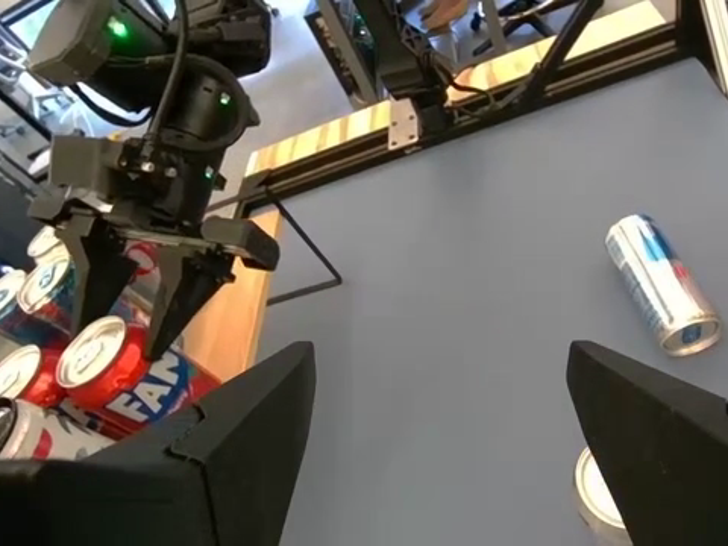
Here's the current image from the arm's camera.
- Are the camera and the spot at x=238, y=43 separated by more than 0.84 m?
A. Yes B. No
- B
